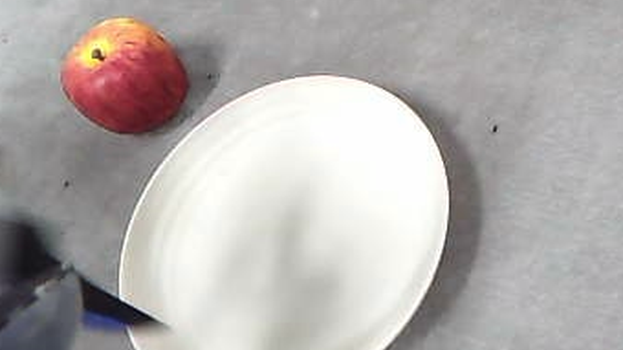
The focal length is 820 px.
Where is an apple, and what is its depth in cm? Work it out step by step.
Pixel: (125, 77)
Edge pixels: (83, 35), (167, 119)
Span in pixels = √((167 - 83)² + (119 - 35)²) = 119 px
Physical span ≈ 7.7 cm
Depth = focal length · physical span / span in pixels = 820 · 7.7 / 119 = 53.1 cm
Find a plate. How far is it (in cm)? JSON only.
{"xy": [284, 240], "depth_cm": 48.4}
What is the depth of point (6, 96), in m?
0.643
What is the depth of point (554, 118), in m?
0.461
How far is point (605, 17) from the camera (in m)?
0.484
